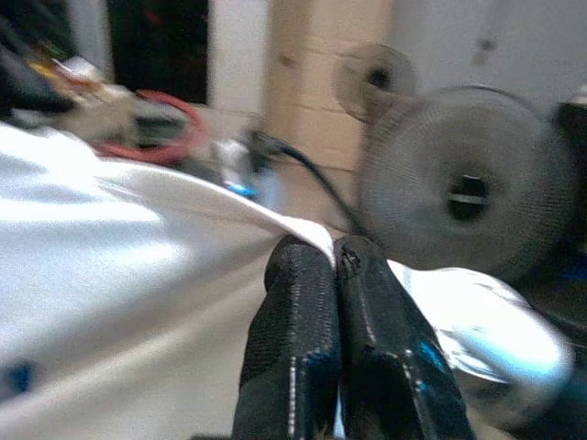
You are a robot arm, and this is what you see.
From the camera, how far is the spot at pixel (199, 265)? Answer in centimeters.
9.6 cm
Say the depth of the spot at pixel (133, 206). Answer in centimeters.
9.5 cm
How far is the spot at pixel (191, 256) from me, looking through this camera? Answer in centimeters.
9.5 cm
Could you check if the spot at pixel (310, 225) is closer to the camera than 12 cm?
yes
Depth reading at the spot at pixel (347, 418)? Answer in centimeters.
6.5 cm
Between the spot at pixel (310, 225) and the spot at pixel (133, 206), what's the distance? Answer in centimeters.
4.5 cm
From the camera, how far is the spot at pixel (172, 342)? Answer in centimeters.
10.4 cm
Could you estimate how far the spot at pixel (298, 247) is from the camera? Answer in centimeters.
8.1 cm
